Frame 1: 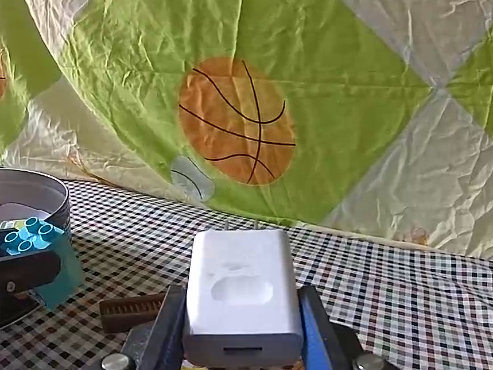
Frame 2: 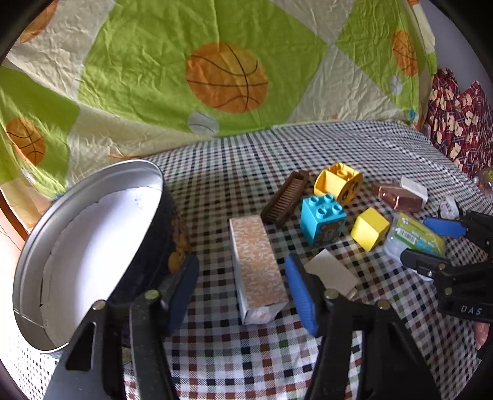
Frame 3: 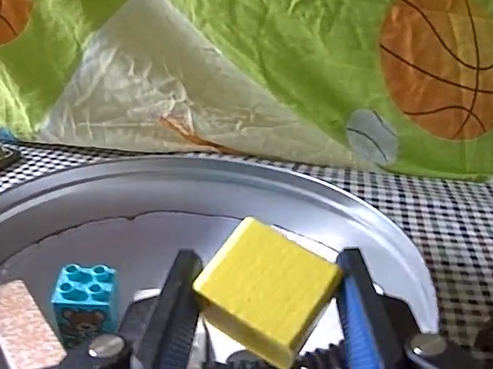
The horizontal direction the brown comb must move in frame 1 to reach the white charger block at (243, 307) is right.
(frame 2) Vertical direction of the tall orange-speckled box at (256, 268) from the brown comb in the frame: down
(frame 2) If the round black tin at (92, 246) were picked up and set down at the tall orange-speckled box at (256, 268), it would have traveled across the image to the right.
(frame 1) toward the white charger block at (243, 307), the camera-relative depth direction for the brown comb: closer
